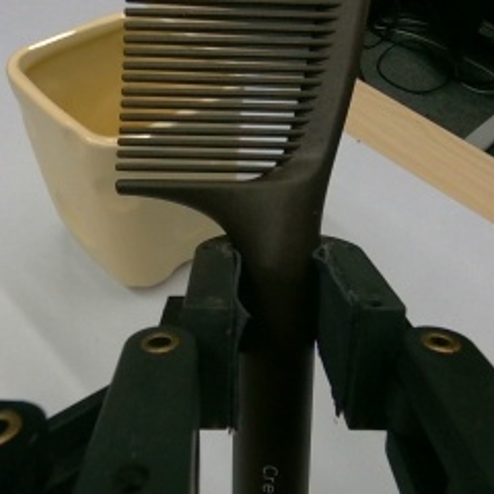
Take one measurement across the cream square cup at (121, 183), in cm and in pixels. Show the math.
Actual span ≈ 12.5 cm
Endpoints: (54, 38), (165, 277)
Span in pixels = √((165 - 54)² + (277 - 38)²) = 264 px
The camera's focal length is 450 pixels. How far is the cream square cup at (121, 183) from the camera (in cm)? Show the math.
Depth = focal length · actual span / span in pixels = 450 · 12.5 / 264 = 21.3 cm
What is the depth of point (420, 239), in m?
0.29
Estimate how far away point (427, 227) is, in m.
0.29
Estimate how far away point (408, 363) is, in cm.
6.7
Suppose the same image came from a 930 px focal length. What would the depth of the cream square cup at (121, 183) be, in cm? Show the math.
Depth = focal length · actual span / span in pixels = 930 · 12.5 / 264 = 44.0 cm
